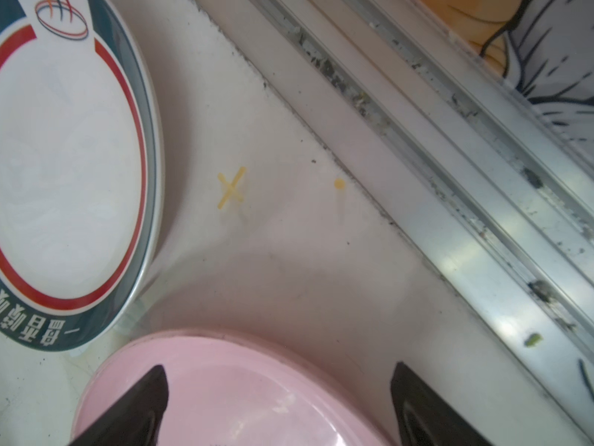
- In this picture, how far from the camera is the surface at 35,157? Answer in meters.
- The camera is 0.160 meters from the surface at 35,157.
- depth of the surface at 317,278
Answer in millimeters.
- The camera is 123 millimeters from the surface at 317,278.
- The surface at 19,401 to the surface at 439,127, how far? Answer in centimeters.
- Best guess: 36.6 centimeters.
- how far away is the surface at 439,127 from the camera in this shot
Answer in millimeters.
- Looks like 119 millimeters.
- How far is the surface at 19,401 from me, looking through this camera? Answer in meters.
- Roughly 0.194 meters from the viewpoint.
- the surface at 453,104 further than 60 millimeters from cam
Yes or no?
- Yes.
